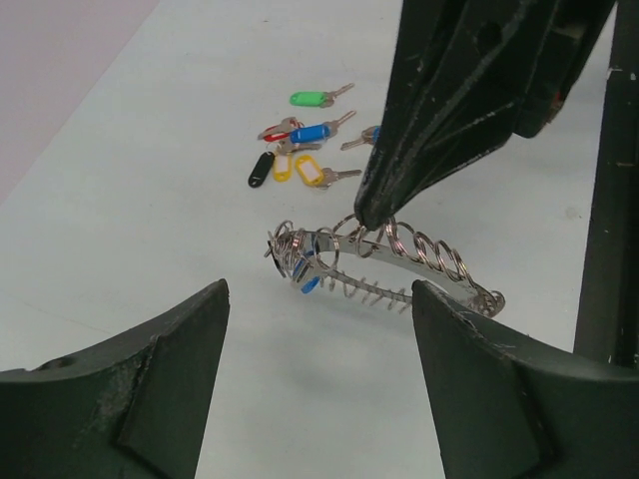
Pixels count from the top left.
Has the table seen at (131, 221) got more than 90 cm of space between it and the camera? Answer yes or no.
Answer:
No
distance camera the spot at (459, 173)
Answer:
41.1 cm
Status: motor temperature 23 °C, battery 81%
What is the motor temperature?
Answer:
23 °C
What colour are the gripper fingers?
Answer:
The gripper fingers are black.
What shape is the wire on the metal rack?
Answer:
The wire is coiled into a spiral of loops.
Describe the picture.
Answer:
A dark robotic arm reaches over a pale surface towards a metal rack with coiled wire, with several keys on colourful tags lying behind it.
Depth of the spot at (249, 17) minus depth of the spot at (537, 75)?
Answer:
45.7 cm
